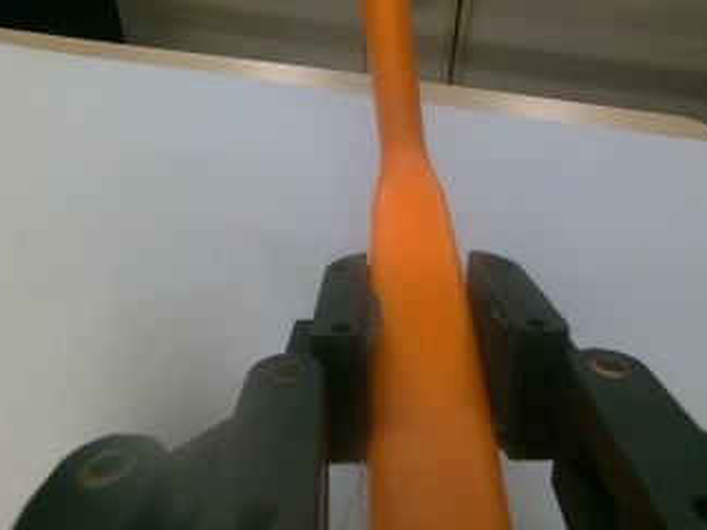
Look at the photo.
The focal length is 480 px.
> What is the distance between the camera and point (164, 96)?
37cm.
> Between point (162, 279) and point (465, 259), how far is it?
13cm.
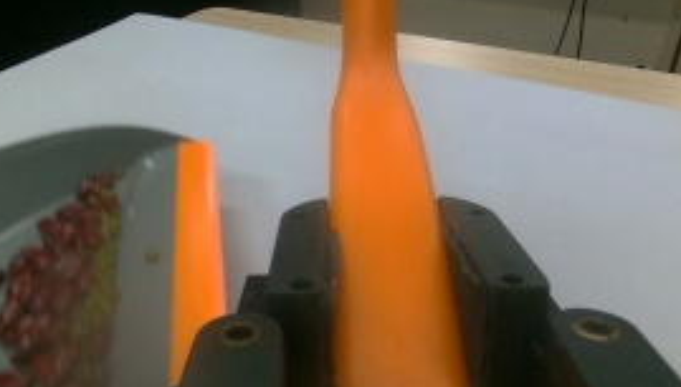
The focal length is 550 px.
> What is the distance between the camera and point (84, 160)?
28cm.
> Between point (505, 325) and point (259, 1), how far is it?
126cm.
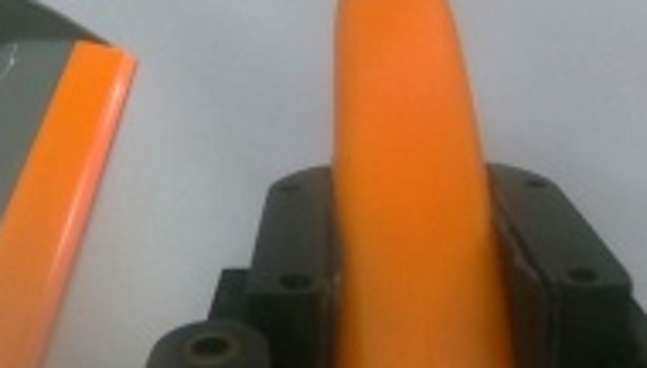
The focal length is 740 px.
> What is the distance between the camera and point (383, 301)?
9cm.
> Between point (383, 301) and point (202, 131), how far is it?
12cm.
